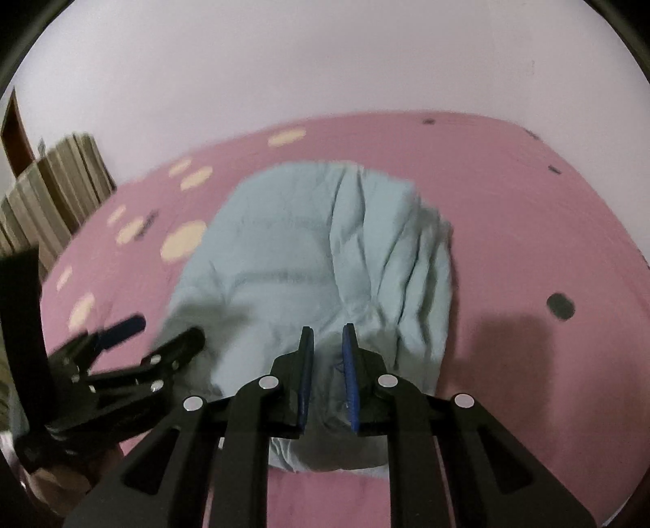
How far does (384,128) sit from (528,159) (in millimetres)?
387

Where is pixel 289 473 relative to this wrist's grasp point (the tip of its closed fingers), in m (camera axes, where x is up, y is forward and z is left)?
(-0.137, 0.032, 0.034)

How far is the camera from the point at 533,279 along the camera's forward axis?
0.235 metres

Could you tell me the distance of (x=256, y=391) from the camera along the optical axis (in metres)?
0.072

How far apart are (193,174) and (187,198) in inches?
6.22

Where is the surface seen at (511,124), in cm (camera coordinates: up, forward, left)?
(40.7, 46.1, -51.0)

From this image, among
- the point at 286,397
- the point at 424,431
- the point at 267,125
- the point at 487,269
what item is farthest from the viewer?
the point at 267,125

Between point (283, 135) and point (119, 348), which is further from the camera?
point (283, 135)

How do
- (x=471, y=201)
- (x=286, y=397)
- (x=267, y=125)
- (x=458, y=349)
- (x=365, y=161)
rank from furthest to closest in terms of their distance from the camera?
(x=267, y=125) → (x=365, y=161) → (x=471, y=201) → (x=458, y=349) → (x=286, y=397)

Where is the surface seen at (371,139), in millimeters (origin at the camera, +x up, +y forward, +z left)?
(317, 535, -104)

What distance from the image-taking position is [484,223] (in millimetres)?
305

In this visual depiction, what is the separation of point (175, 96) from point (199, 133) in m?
0.171

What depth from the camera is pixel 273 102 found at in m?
0.562

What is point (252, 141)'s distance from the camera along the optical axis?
2.173ft

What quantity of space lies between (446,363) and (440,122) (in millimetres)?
629

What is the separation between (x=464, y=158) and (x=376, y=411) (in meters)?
0.529

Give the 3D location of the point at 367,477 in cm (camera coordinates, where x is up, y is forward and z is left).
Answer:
(-16.8, 15.1, -3.2)

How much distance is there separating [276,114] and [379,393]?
2.360 ft

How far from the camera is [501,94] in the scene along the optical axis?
411mm

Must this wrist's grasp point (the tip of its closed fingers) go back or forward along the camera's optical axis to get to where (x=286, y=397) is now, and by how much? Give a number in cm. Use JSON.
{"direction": "back", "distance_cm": 5.5}

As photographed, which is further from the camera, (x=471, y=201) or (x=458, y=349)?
(x=471, y=201)

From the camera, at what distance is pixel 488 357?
0.641 ft

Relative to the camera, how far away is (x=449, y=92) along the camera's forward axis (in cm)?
45.9

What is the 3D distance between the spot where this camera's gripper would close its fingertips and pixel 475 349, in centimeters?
16.7

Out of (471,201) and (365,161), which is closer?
(471,201)

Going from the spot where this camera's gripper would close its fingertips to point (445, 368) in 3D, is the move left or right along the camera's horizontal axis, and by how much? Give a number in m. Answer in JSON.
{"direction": "right", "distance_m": 0.108}

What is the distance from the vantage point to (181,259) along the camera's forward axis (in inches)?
14.91
